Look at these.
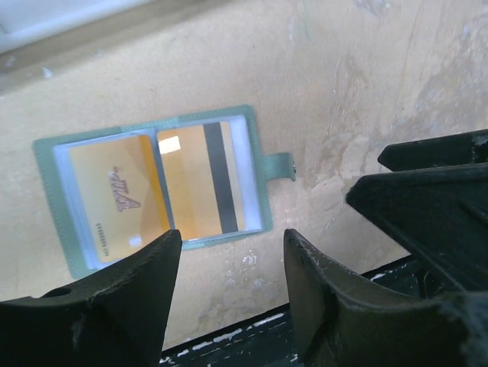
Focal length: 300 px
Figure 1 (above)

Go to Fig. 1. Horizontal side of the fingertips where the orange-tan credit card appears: left
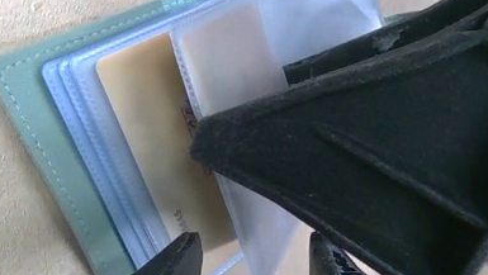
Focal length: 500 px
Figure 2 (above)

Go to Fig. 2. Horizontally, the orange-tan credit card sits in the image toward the left.
